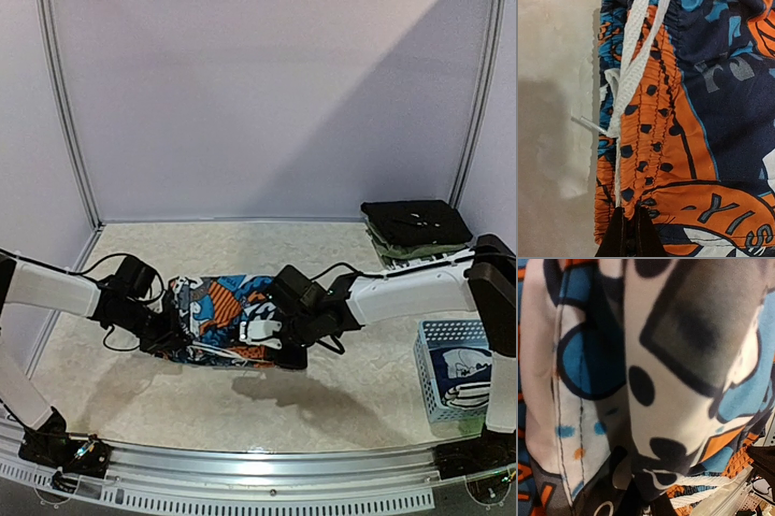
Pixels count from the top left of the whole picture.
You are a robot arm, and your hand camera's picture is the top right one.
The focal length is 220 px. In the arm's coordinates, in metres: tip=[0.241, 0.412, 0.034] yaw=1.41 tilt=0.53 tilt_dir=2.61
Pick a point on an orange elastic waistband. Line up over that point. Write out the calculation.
Orange elastic waistband: pixel (652, 143)
Going straight down, the gripper lands at: (620, 196)
Gap right in the picture ~ 0.013 m
Gap up in the picture ~ 0.033 m
Picture right, in the arm's axes = (cos(yaw), sin(yaw)) = (cos(1.41), sin(1.41)) = (0.160, 0.987)
Picture up, in the arm's axes = (-sin(yaw), cos(yaw)) = (-0.987, 0.160)
Move = gap right * picture right + gap up * picture up = 0.013 * (0.160, 0.987) + 0.033 * (-0.987, 0.160) = (-0.030, 0.018) m
Target = tip + move = (0.241, 0.412) + (-0.030, 0.018) = (0.211, 0.430) m
Distance to move = sqrt((-0.030)**2 + 0.018**2) = 0.035 m
Lined up before the move (within 0.02 m)? 0.035 >= 0.02, so no
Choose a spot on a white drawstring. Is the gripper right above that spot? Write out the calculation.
White drawstring: pixel (632, 35)
Going straight down, the gripper lands at: (620, 196)
Gap right in the picture ~ 0.001 m
Gap up in the picture ~ 0.080 m
Picture right, in the arm's axes = (cos(yaw), sin(yaw)) = (cos(1.41), sin(1.41)) = (0.160, 0.987)
Picture up, in the arm's axes = (-sin(yaw), cos(yaw)) = (-0.987, 0.160)
Move = gap right * picture right + gap up * picture up = 0.001 * (0.160, 0.987) + 0.080 * (-0.987, 0.160) = (-0.079, 0.014) m
Target = tip + move = (0.241, 0.412) + (-0.079, 0.014) = (0.162, 0.426) m
Distance to move = sqrt((-0.079)**2 + 0.014**2) = 0.080 m
Lined up (within 0.02 m)? 0.080 >= 0.02, so no
